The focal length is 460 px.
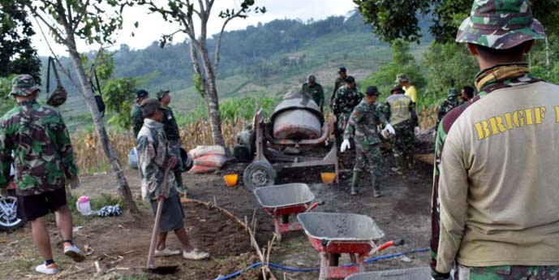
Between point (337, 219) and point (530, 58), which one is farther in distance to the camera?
point (530, 58)

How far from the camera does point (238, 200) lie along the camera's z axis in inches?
313

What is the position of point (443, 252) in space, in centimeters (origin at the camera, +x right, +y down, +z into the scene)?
(71, 49, 200)

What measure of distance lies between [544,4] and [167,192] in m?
5.75

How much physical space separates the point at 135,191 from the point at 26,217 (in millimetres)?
4482

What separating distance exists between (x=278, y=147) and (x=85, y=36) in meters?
4.46

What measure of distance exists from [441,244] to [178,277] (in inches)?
127

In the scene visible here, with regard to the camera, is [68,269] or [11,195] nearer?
[68,269]

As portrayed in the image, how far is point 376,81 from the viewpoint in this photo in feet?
104

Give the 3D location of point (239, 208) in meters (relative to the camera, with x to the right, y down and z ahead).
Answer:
(-0.64, 1.11, 7.40)

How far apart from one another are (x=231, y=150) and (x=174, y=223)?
23.9ft

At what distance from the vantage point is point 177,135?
7.50 metres

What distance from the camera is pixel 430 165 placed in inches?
348

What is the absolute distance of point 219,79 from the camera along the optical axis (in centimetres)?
5917

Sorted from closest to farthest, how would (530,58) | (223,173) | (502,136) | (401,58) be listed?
(502,136)
(223,173)
(530,58)
(401,58)

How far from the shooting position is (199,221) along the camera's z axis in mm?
6468

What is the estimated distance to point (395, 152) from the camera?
8.94m

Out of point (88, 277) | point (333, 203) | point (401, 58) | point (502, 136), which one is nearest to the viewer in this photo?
point (502, 136)

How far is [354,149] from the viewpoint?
32.0 ft

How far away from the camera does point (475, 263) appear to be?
1938 mm

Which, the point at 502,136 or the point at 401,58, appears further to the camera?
the point at 401,58

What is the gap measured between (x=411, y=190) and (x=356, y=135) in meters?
1.44

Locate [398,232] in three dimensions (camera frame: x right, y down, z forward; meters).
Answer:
(1.55, 1.20, 6.00)
